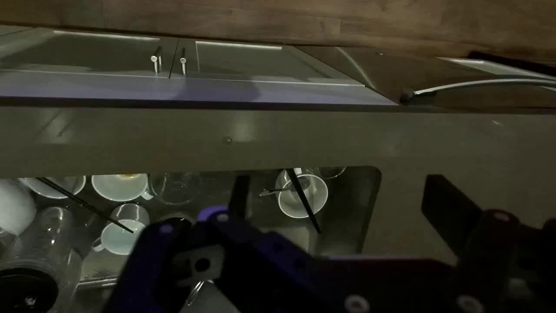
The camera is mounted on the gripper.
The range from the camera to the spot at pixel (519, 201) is 68.3 cm.
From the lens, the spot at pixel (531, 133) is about 59.7 cm away.
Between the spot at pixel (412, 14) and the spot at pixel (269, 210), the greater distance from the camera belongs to the spot at pixel (412, 14).
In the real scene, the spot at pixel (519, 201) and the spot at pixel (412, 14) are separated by 98.3 cm, point to point.
